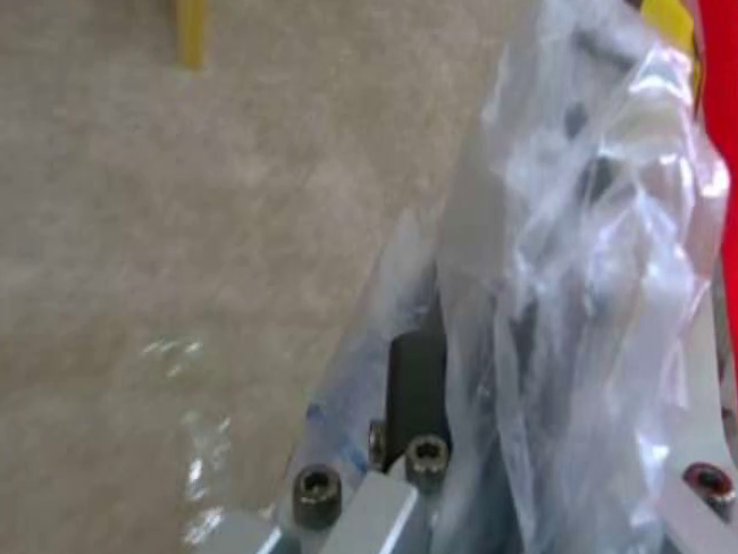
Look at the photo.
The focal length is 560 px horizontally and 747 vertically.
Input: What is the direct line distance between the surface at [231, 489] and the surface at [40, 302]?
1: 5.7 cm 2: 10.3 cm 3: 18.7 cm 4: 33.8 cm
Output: 3: 18.7 cm
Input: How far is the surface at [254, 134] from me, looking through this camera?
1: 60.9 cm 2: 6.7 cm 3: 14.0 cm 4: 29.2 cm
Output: 1: 60.9 cm
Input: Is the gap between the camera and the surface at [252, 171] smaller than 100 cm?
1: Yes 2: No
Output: 1: Yes
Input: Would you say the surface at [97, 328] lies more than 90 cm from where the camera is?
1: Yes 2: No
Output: 2: No
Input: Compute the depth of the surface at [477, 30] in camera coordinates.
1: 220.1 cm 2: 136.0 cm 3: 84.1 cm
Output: 3: 84.1 cm
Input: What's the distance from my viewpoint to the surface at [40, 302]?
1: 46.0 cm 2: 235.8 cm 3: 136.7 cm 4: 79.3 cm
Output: 1: 46.0 cm
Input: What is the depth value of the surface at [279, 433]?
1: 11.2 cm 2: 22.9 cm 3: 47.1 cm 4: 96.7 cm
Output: 3: 47.1 cm
